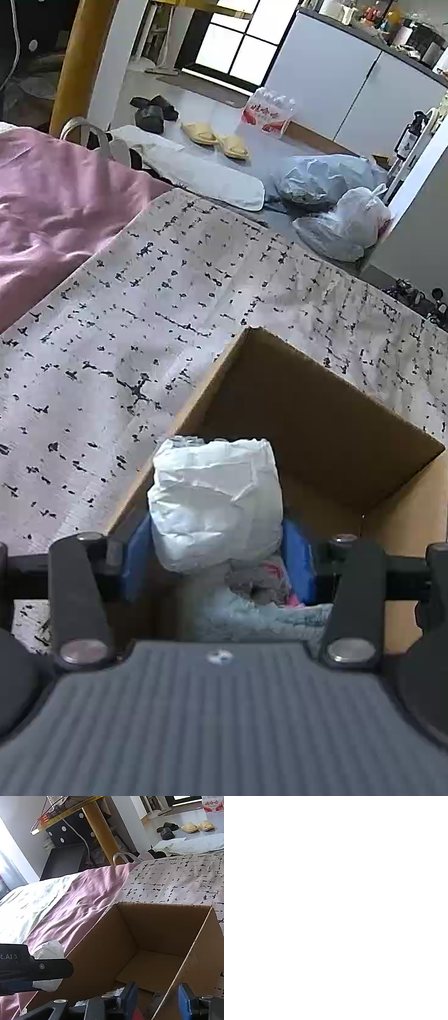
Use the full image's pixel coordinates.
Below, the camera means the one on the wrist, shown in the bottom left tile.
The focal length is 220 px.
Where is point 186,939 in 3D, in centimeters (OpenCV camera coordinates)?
(9.2, 3.8, 25.9)

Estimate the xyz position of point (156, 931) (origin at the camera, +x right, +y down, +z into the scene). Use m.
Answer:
(0.060, 0.031, 0.289)

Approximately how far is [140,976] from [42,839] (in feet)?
5.05

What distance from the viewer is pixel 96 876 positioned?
69.3 cm

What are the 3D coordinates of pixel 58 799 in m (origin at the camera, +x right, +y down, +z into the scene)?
(-0.256, -0.484, 0.875)

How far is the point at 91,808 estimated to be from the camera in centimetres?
90.7

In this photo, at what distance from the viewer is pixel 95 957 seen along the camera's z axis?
0.29 m

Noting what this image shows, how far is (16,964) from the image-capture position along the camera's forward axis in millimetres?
140

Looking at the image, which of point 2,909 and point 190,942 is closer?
point 190,942

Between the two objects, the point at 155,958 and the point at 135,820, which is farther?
the point at 135,820

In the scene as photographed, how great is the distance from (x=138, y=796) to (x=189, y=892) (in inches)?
105.76

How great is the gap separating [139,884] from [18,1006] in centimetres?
39.5

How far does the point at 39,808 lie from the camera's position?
1.52m

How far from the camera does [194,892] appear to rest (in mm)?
393

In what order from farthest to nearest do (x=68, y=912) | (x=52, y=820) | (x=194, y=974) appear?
1. (x=52, y=820)
2. (x=68, y=912)
3. (x=194, y=974)

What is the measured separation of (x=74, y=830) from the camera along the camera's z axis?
1.23 m

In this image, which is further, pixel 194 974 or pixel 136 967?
pixel 136 967

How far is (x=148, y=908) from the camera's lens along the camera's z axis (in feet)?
0.90

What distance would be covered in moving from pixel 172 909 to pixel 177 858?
0.33 metres

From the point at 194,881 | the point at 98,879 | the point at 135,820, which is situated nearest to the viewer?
the point at 194,881

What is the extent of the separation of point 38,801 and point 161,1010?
5.749ft

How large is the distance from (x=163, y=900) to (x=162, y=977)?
0.20m

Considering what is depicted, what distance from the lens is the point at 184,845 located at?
1630mm
